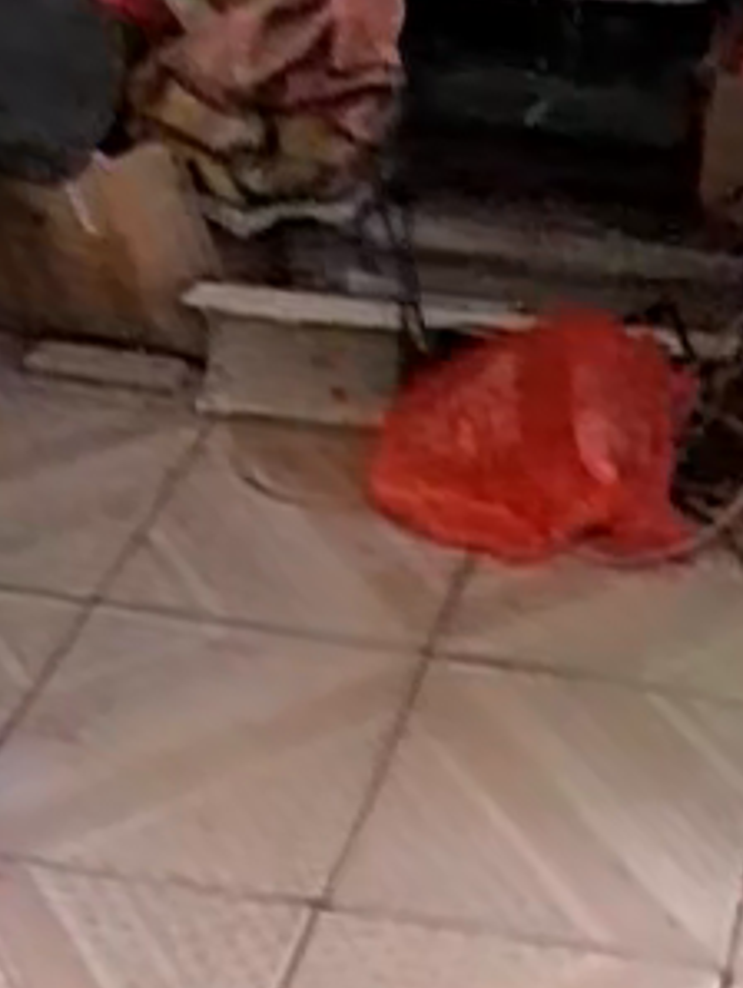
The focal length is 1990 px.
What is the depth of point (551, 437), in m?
1.77
